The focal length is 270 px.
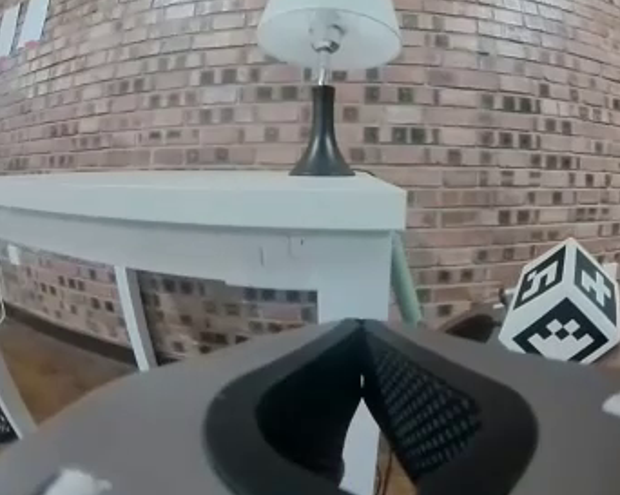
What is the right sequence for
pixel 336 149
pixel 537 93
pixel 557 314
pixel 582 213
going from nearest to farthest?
pixel 557 314, pixel 336 149, pixel 537 93, pixel 582 213

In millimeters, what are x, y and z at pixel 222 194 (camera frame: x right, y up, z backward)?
(-53, 30, -161)

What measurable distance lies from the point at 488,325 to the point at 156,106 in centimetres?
100.5

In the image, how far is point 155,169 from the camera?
32.45 inches

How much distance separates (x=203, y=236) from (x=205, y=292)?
77.5cm

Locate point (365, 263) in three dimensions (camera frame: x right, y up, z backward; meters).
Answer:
(0.037, -0.012, -0.184)

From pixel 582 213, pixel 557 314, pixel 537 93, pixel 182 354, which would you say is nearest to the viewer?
pixel 557 314

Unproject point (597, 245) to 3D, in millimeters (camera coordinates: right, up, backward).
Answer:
(1052, -57, -700)

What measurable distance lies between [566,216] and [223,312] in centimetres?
120.8

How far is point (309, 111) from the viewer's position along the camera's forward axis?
71.3 cm

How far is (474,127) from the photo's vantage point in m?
0.660

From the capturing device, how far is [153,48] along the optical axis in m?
0.716

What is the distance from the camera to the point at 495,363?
0.212 ft

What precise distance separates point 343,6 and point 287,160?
0.542 metres

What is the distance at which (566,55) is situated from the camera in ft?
1.727

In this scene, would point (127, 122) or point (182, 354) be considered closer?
point (127, 122)

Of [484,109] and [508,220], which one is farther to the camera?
[508,220]

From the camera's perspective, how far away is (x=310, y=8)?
0.232 metres

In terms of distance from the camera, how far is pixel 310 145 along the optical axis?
37.2 cm

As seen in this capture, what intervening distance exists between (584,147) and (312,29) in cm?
99.3

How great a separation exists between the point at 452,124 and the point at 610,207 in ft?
2.437

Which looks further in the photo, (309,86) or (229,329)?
(229,329)

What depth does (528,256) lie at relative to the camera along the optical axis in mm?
747
